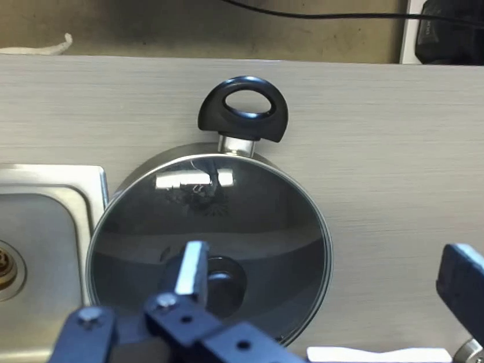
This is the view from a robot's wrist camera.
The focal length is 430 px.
Prompt: How wide must the gripper open to fit around the pot handle at column 216, row 119?
Response: 0.078 m

Prompt: I'd like to know the distance between the lid at column 218, row 226 and the pot handle at column 216, row 119.
Response: 0.112 m

Prompt: i need the depth for the lid at column 218, row 226
Response: 0.441 m

